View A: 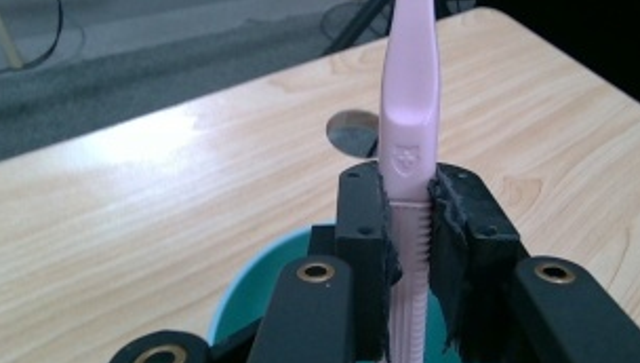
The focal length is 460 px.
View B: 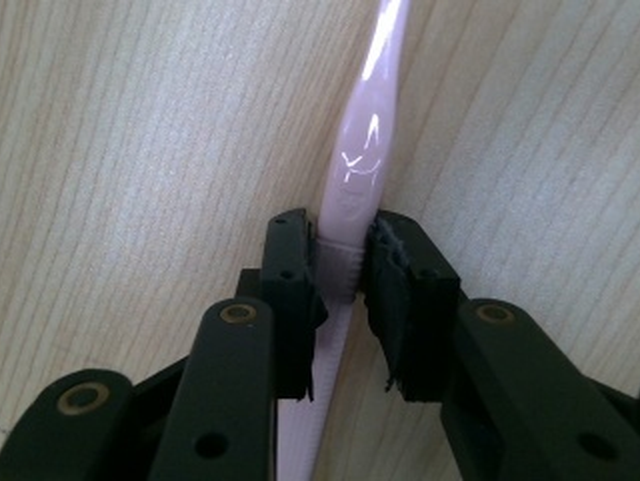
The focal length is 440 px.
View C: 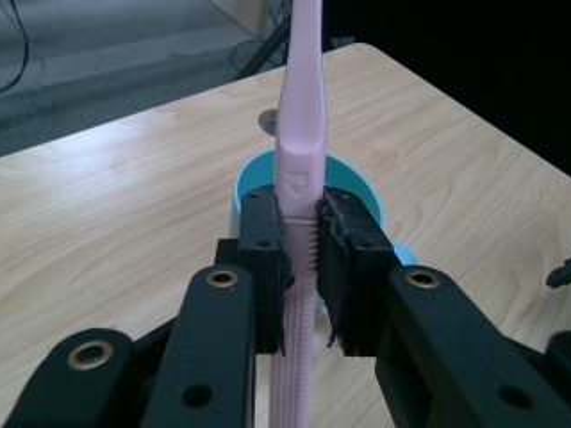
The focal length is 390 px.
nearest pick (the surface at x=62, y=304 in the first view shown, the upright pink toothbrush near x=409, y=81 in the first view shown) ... upright pink toothbrush near x=409, y=81 in the first view shown
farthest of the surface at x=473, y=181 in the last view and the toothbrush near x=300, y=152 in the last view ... surface at x=473, y=181 in the last view
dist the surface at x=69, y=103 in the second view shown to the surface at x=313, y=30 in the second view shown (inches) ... 2
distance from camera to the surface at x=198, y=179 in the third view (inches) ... 14
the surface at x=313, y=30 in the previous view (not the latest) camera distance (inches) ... 4
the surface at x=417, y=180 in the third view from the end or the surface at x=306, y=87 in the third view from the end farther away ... surface at x=306, y=87 in the third view from the end
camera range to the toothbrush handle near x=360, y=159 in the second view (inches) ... 3
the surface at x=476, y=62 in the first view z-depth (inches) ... 16
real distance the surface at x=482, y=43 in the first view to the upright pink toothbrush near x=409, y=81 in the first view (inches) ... 15
